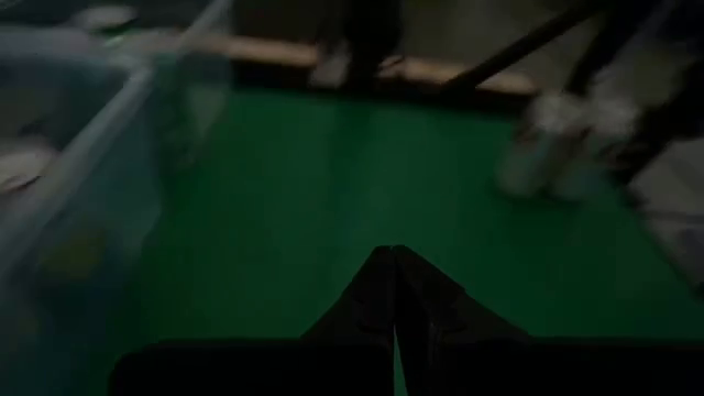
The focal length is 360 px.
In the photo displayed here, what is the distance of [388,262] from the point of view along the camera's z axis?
0.092 m

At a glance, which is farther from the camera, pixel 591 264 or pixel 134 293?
pixel 591 264

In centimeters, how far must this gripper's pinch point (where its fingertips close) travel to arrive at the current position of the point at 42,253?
21.1

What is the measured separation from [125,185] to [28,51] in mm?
133

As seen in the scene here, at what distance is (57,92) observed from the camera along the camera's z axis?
0.314 metres

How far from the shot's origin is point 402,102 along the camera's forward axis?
603mm

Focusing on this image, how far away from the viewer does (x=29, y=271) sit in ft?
0.639

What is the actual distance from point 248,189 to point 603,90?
0.573 metres

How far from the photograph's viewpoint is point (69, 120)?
33.9 cm

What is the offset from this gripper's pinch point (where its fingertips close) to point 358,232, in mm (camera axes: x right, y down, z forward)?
(-6, 14, 276)

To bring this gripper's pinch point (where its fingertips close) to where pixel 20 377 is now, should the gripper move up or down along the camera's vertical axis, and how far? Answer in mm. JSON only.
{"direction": "down", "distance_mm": 85}

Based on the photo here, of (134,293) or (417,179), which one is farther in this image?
(417,179)

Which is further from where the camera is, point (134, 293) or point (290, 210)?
point (290, 210)

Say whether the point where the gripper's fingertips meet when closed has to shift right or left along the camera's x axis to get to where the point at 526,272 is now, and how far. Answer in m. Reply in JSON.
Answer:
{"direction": "right", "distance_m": 0.173}

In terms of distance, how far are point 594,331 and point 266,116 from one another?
473mm

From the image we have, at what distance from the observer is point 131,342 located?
0.894 feet

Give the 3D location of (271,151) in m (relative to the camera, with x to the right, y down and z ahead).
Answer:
(-0.109, -0.065, 0.464)

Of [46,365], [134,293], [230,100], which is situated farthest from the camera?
[230,100]

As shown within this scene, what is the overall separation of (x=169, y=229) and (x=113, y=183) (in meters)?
0.099

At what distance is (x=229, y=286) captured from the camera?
319 millimetres

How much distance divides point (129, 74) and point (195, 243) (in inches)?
6.22

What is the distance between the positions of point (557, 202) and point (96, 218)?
501mm

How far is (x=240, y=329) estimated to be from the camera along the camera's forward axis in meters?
0.292

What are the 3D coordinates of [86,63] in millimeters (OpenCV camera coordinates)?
(-217, -112, 285)

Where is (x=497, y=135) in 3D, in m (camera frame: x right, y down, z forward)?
(0.230, -0.106, 0.570)

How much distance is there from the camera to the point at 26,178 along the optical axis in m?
0.217

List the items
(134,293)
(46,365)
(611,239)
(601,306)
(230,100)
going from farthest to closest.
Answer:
1. (230,100)
2. (611,239)
3. (601,306)
4. (134,293)
5. (46,365)
